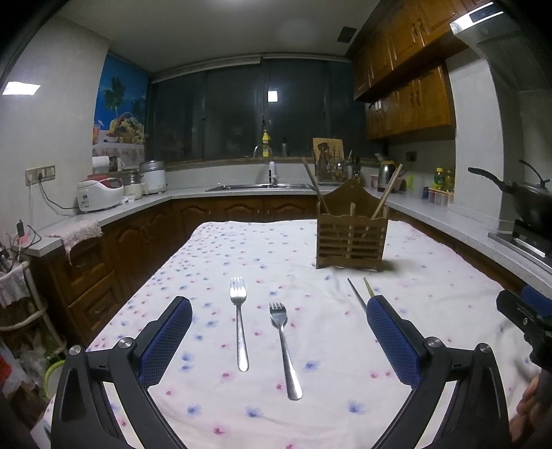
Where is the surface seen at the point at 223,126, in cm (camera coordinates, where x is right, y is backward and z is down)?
(-55.9, -204.0, -114.2)

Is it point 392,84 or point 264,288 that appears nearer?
point 264,288

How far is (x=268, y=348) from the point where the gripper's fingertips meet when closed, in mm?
163

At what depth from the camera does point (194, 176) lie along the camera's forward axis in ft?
6.91

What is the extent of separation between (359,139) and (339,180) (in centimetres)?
62.9

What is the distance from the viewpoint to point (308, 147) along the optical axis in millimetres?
2099

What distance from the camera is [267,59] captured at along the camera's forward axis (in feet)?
5.99

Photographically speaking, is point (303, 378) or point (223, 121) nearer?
point (303, 378)

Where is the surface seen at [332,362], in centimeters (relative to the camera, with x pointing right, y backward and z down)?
(6.8, -21.8, 15.4)

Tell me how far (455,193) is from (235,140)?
201.9 cm

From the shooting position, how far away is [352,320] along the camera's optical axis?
0.29m

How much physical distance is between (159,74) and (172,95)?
37.7 centimetres

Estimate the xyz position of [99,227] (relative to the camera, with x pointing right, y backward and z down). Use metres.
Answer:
(-0.841, -0.773, -0.029)

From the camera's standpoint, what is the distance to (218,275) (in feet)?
1.47

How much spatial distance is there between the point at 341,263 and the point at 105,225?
1094mm

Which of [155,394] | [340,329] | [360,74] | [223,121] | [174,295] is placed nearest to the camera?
[155,394]

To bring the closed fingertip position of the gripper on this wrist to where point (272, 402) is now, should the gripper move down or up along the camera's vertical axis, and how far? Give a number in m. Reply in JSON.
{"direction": "down", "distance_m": 0.137}

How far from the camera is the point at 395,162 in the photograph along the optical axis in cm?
187.3

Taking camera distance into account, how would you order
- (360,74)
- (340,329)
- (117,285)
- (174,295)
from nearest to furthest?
1. (340,329)
2. (174,295)
3. (117,285)
4. (360,74)

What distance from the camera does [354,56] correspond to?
5.237 ft

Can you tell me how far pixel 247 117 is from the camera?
2.02 metres

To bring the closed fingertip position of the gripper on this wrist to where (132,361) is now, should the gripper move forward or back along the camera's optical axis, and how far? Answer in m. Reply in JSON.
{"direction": "back", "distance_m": 0.075}

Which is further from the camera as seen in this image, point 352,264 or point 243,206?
point 243,206

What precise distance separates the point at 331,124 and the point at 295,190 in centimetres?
107.9

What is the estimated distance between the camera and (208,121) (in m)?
2.02

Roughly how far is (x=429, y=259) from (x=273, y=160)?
1.81 metres

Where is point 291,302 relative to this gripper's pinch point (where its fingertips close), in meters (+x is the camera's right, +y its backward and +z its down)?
(0.026, -0.222, 0.081)
